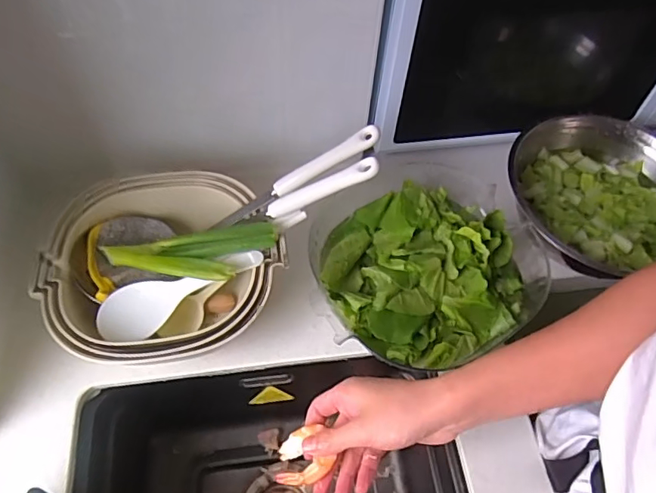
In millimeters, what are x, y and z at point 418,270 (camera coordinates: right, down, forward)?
(95, 25, 535)

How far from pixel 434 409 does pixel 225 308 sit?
25.9 centimetres

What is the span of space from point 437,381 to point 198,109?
0.417 m

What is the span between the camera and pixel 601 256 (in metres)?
0.622

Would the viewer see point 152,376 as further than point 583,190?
No

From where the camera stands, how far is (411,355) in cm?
50.1

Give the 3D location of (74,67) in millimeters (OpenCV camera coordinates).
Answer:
(-277, -195, 556)

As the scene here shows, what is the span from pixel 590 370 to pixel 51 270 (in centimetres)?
51.8

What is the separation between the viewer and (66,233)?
55.1cm

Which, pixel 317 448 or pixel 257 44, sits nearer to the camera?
pixel 317 448

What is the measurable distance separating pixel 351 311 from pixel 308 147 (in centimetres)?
24.3

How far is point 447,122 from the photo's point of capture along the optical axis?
677mm

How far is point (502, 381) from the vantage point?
408 millimetres

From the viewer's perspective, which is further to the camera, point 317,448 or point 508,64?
point 508,64

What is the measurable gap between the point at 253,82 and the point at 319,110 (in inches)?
3.46

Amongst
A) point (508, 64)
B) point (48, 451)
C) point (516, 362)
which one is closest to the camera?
point (516, 362)

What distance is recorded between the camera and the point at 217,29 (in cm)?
54.0

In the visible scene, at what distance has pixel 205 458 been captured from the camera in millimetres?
709

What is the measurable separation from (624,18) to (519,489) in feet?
2.067

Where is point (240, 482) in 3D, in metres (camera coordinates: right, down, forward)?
(-0.122, 0.329, 0.712)

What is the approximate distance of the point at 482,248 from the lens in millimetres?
563

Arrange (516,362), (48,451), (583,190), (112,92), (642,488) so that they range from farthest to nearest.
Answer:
1. (583,190)
2. (112,92)
3. (48,451)
4. (516,362)
5. (642,488)

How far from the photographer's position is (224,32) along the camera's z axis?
54.3 centimetres
